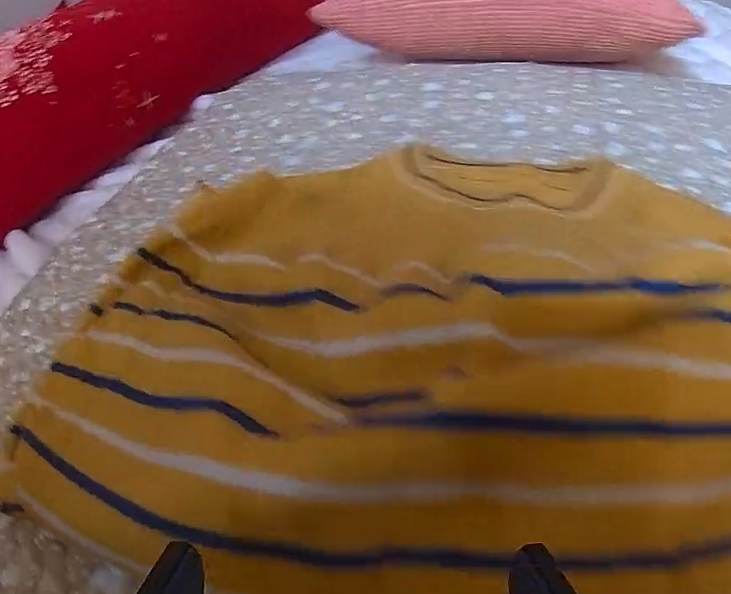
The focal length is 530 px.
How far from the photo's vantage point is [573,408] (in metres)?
0.125

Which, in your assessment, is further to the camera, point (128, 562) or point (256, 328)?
point (256, 328)

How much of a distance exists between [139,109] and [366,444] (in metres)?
0.542

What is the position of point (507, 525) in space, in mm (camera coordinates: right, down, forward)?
(36, 56, 119)

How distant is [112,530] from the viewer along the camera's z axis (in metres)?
0.149

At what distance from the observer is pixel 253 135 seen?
0.487 meters

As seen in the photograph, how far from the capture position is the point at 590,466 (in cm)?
11.9

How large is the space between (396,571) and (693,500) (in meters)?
0.081

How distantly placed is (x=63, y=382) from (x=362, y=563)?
173 mm

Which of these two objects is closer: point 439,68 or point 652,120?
point 652,120

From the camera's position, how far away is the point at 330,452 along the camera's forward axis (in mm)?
136

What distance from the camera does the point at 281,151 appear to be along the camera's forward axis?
449mm

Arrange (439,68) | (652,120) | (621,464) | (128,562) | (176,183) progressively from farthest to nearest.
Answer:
1. (439,68)
2. (176,183)
3. (652,120)
4. (128,562)
5. (621,464)

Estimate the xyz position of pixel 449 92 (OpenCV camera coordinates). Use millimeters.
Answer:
(79, -199, 471)

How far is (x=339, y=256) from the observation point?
0.255m

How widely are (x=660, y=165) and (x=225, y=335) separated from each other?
315 millimetres

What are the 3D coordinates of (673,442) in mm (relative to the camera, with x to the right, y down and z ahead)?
(82, 35, 118)

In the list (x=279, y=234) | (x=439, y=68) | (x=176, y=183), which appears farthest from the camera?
(x=439, y=68)

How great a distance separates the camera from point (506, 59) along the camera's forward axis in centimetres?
54.0

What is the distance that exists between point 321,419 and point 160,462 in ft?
0.187

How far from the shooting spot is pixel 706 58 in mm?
551

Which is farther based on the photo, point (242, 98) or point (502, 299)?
point (242, 98)

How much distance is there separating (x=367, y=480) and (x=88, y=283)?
11.93 inches
